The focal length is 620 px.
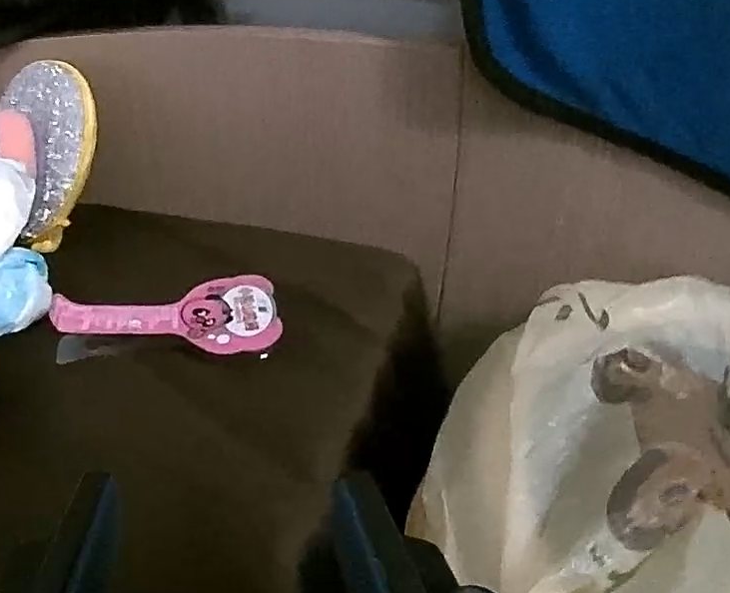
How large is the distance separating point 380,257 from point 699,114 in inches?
6.93

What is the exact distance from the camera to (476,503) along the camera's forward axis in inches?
6.94

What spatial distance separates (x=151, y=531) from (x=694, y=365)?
0.241 meters

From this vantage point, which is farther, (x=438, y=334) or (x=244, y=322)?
(x=438, y=334)

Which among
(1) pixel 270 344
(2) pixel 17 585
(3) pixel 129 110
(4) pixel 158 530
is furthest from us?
(3) pixel 129 110

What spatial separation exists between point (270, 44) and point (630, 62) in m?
0.166

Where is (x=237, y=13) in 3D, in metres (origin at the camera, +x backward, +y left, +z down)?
(-0.288, 0.059, -0.146)

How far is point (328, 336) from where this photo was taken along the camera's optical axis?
0.873 feet

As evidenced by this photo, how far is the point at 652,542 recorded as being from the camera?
0.478ft

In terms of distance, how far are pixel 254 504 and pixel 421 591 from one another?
0.125m

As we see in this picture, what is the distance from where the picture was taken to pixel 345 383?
0.806 ft

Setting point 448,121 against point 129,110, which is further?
point 129,110

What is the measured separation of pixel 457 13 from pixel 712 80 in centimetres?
11.7

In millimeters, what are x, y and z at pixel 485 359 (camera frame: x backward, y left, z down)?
(-223, -45, 23)

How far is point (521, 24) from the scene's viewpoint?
0.759 ft

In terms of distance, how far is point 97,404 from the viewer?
223 mm

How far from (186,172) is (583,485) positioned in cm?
26.3

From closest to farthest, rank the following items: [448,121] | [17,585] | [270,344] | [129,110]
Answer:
[17,585]
[270,344]
[448,121]
[129,110]

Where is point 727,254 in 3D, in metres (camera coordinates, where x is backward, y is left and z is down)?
(-0.271, -0.185, -0.023)

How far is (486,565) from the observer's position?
0.524 ft

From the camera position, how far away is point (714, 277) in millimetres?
279

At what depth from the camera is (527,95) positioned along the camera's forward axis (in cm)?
25.1
